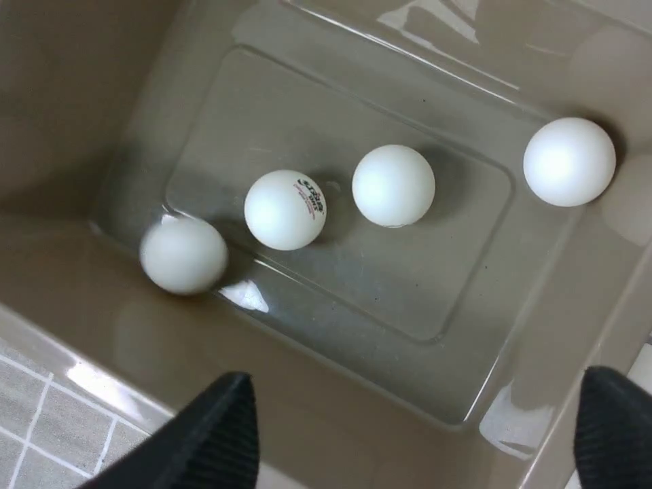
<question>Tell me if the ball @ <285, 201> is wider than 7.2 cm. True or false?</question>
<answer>false</answer>
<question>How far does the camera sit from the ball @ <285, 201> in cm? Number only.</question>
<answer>29.6</answer>
